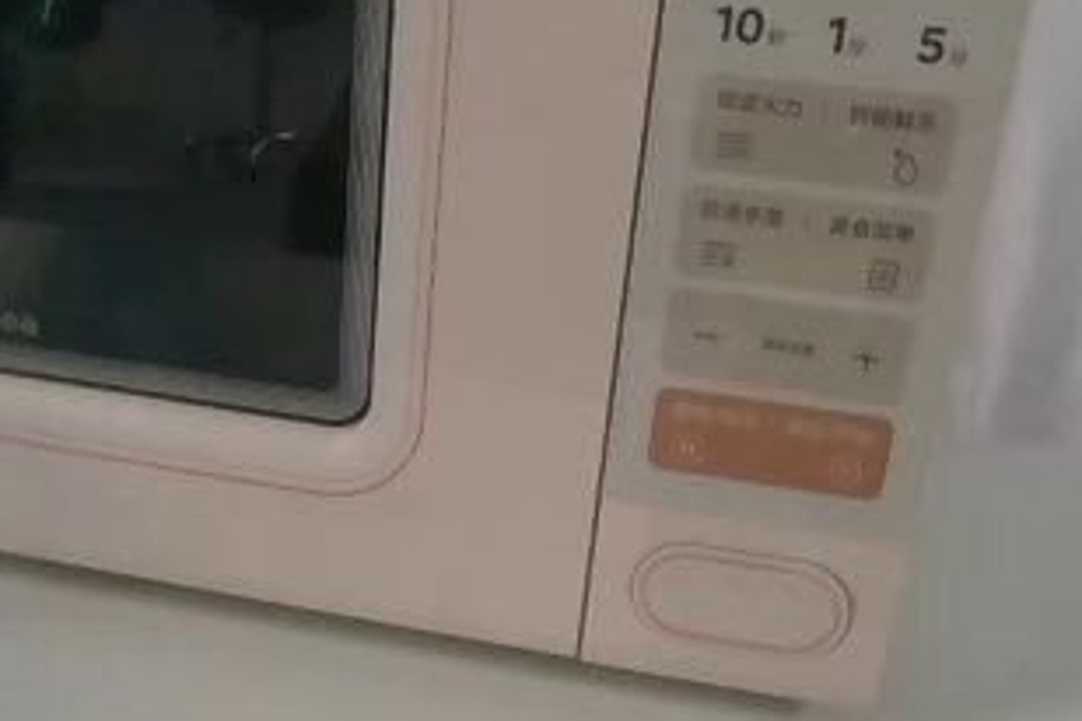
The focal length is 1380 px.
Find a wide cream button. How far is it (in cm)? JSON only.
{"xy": [744, 593], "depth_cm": 36.0}
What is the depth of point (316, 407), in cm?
37.3
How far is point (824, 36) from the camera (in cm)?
30.5
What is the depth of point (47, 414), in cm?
38.9
